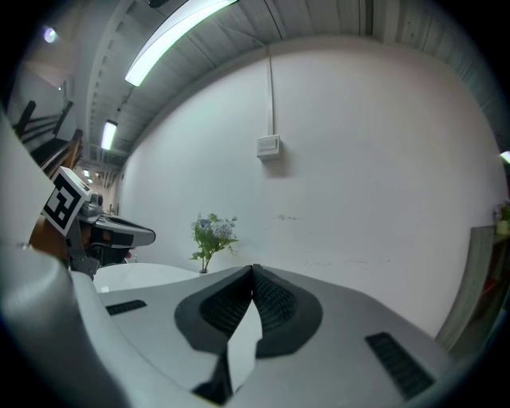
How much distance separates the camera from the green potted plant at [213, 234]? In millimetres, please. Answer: 357mm
